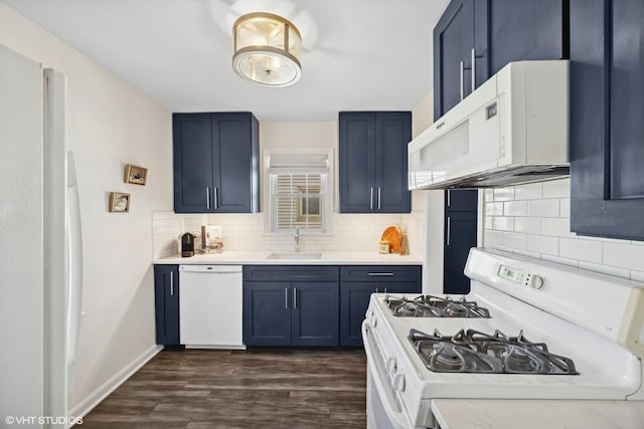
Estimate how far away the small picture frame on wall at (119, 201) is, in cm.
245.1
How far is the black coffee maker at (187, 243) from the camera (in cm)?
326.2
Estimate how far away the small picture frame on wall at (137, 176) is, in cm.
265.2
